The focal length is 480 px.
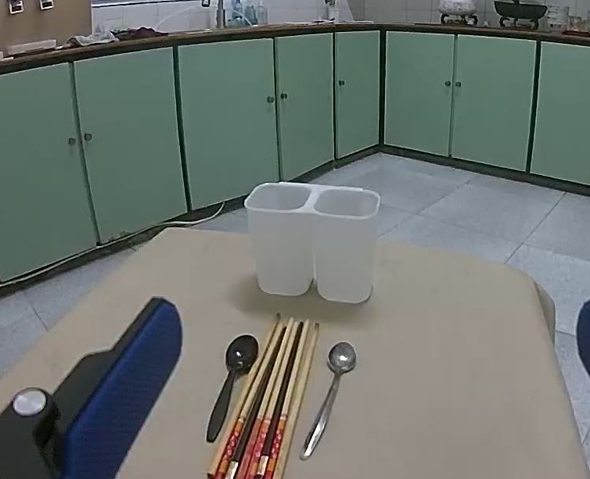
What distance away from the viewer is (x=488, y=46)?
6.955 feet

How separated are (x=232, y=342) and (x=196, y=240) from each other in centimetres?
27.1

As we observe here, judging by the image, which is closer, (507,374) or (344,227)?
(507,374)

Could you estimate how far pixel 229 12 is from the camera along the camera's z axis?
235.9 centimetres

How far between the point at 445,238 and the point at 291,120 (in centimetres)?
93.0

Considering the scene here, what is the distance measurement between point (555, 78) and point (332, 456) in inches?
85.60

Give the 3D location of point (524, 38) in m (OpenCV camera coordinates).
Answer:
(1.086, -0.954, 1.966)

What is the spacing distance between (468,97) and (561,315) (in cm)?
144.0

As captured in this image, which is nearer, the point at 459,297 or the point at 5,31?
the point at 459,297

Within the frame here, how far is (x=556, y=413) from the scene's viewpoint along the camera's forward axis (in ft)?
1.223

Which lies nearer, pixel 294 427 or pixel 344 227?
pixel 294 427

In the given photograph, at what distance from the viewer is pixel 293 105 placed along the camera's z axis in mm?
2205

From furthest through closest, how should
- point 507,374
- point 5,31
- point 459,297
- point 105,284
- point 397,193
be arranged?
point 397,193
point 5,31
point 105,284
point 459,297
point 507,374

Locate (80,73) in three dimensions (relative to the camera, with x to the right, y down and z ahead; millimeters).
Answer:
(-761, -534, 1478)

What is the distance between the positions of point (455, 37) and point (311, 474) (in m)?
2.384

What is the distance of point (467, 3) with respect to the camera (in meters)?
2.308

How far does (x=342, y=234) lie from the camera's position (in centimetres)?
52.3

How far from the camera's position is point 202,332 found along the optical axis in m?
0.532

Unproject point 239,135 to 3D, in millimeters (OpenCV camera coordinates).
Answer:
(-244, -441, 2038)

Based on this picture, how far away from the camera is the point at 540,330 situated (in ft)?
1.599

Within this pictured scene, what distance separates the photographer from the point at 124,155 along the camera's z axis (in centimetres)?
170.1

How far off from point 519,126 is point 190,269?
2055 millimetres

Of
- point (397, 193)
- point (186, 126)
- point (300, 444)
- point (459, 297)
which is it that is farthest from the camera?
point (397, 193)
